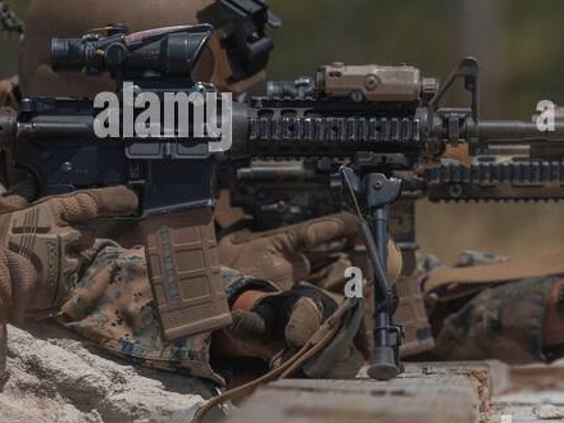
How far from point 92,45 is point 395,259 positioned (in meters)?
1.11

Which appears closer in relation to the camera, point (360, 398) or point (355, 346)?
point (360, 398)

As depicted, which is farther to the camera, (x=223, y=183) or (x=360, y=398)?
(x=223, y=183)

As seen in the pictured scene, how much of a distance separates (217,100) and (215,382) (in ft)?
2.53

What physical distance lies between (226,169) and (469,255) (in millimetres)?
1284

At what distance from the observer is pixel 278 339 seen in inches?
194

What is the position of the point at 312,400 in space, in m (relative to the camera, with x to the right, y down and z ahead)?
(0.06, 0.41, 4.11)

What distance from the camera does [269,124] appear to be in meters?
4.98

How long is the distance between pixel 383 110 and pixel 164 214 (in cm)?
75

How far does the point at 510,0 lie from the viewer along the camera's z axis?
1852 inches

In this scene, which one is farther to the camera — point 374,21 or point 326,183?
point 374,21

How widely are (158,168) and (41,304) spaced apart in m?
0.69

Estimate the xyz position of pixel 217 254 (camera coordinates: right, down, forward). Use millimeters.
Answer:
(-166, 110, 4861)

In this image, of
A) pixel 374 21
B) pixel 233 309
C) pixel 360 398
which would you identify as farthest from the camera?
pixel 374 21

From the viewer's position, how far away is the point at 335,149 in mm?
5103

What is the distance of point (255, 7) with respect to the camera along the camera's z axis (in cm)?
558

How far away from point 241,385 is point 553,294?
119 cm

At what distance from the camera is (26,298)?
4.14 metres

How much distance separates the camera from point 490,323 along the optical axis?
583 cm

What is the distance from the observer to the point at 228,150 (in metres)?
4.94

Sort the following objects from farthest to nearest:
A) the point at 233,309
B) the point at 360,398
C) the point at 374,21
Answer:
the point at 374,21
the point at 233,309
the point at 360,398

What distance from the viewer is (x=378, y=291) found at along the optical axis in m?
4.96

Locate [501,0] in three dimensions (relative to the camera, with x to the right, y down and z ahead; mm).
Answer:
(4860, -4675, 42436)
